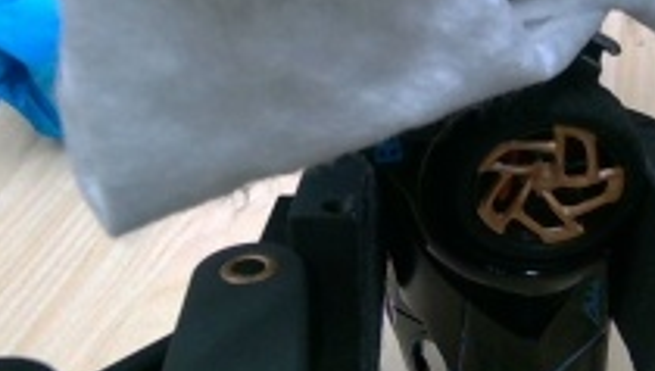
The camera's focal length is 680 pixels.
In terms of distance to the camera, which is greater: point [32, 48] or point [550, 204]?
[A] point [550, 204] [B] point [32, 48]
[B] point [32, 48]
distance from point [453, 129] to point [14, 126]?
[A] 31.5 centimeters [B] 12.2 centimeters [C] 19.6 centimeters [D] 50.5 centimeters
[A] 31.5 centimeters
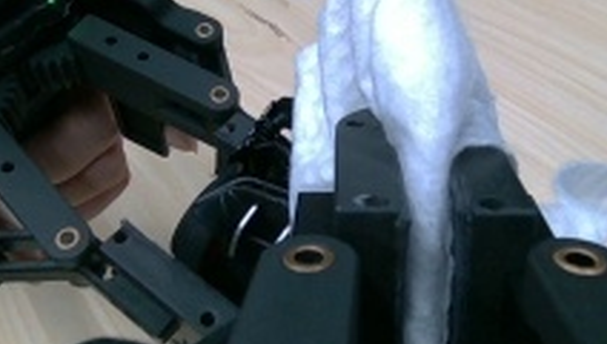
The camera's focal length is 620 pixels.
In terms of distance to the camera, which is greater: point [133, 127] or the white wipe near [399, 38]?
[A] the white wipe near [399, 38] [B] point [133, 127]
[B] point [133, 127]
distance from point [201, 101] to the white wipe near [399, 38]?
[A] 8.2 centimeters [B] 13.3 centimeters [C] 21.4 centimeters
[A] 8.2 centimeters
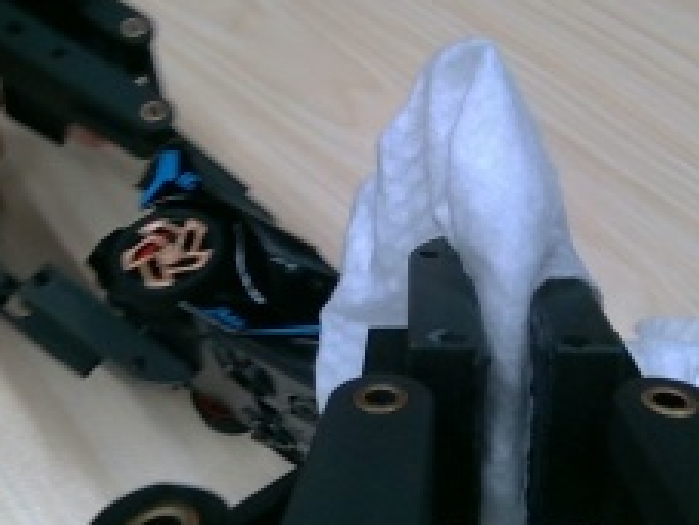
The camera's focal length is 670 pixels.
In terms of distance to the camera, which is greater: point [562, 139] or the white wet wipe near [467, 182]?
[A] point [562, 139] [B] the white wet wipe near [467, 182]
[A] point [562, 139]
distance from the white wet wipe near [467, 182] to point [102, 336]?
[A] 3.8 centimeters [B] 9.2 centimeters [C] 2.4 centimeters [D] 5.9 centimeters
[B] 9.2 centimeters
